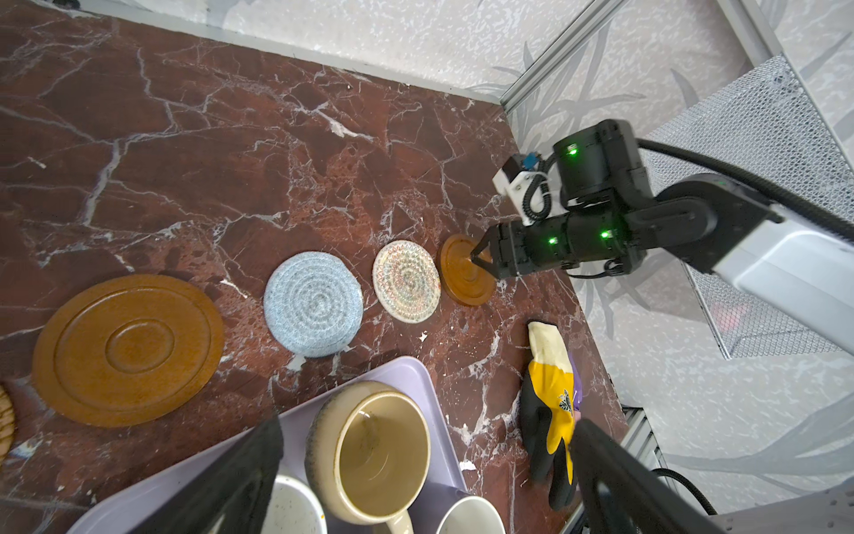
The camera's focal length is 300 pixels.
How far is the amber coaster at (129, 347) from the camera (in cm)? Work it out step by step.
Real span ≈ 10.7 cm
Edges: (104, 282), (150, 419)
Apparent span = √((150 - 104)² + (419 - 282)²) = 145 px
Distance from the camera = focal length × real span / apparent span = 300 × 10.7 / 145 = 22.1 cm
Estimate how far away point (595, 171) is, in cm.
29.5
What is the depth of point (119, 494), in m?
0.208
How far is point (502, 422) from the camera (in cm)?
42.8
